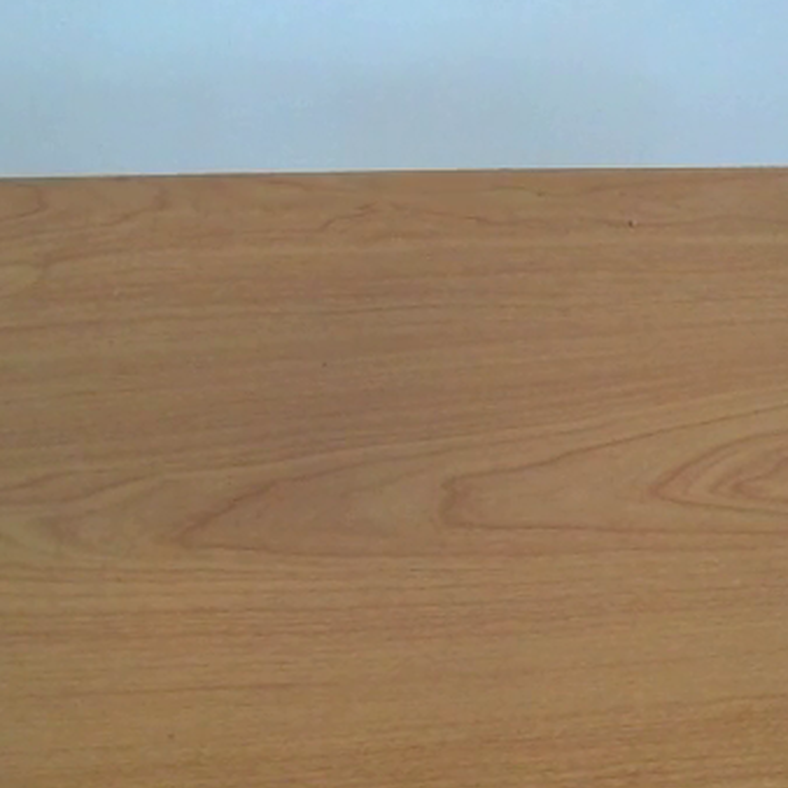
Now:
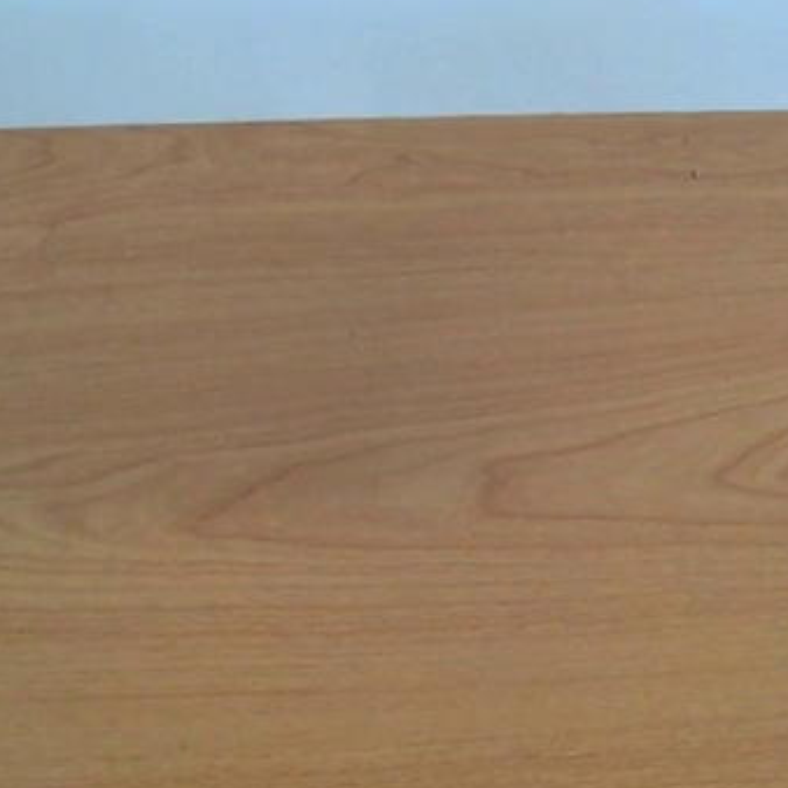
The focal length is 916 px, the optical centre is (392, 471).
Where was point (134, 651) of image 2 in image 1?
[125, 651]
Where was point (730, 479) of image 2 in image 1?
[666, 492]
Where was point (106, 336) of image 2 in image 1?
[95, 367]
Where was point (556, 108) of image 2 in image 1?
[505, 164]
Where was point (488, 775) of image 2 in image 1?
[452, 757]
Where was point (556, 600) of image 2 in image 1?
[511, 600]
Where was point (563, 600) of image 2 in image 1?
[517, 600]
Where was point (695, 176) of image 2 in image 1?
[631, 225]
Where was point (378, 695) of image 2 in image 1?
[351, 688]
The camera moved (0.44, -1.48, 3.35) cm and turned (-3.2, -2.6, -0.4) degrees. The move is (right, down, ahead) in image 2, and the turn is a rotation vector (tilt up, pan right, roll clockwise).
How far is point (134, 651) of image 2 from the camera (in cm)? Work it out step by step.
Same point in image 1: (125, 651)
Lens distortion: small
With the camera's turn undone = (125, 651) rotated by (3.2, 2.6, 0.4) degrees = (171, 595)
Parallax in y = 595 - 651 = -56 px
Pixels from centre = 595 - 471 = 124 px
Depth = (focal length × move down - pixels from centre × move ahead) / parallax = (916 × (-1.48) - 124 × 3.35) / (-56) = (-1355.68 - 415.4) / (-56) = -1771.08 / (-56) = 31.6 cm
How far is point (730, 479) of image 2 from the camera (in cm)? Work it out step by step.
Same point in image 1: (666, 492)
Lens distortion: small
With the camera's turn undone = (666, 492) rotated by (3.2, 2.6, 0.4) degrees = (712, 443)
Parallax in y = 443 - 479 = -36 px
Pixels from centre = 443 - 471 = -28 px
Depth = (focal length × move down - pixels from centre × move ahead) / parallax = (916 × (-1.48) - (-28) × 3.35) / (-36) = (-1355.68 - (-93.8)) / (-36) = -1261.88 / (-36) = 35.1 cm
